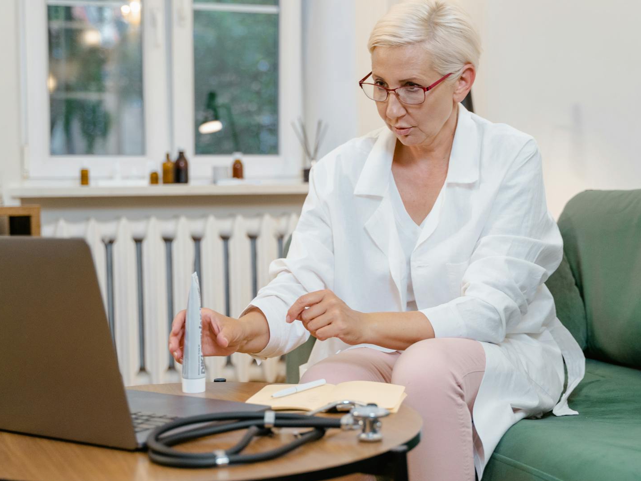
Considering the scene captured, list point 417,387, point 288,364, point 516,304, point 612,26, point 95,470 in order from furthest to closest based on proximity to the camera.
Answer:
point 612,26
point 288,364
point 516,304
point 417,387
point 95,470

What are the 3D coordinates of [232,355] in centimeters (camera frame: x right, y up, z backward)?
(-35, -46, -329)

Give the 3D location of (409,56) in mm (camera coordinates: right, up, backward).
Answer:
(170, 353, -1553)

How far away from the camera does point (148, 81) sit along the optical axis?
3.26 metres

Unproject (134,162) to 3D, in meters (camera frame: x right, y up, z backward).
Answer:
(-0.75, 0.31, -3.26)

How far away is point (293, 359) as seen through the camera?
1.93m

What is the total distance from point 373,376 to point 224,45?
2267mm

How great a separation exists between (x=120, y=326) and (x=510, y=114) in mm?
1612

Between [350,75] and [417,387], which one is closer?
[417,387]

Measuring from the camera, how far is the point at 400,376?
1.27 meters

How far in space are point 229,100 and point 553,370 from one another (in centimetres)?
222

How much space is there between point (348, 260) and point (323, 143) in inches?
72.6

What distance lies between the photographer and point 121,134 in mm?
3276

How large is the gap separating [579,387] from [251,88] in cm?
215

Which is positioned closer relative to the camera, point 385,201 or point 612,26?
point 385,201

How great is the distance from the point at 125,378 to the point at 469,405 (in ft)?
6.52

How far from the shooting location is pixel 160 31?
10.6ft

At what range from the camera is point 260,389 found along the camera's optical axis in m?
1.19

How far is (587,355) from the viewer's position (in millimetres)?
1989

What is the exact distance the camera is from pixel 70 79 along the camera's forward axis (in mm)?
3192

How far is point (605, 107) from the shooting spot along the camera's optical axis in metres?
2.34

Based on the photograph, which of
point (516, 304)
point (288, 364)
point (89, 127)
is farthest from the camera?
point (89, 127)

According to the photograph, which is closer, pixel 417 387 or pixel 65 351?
pixel 65 351
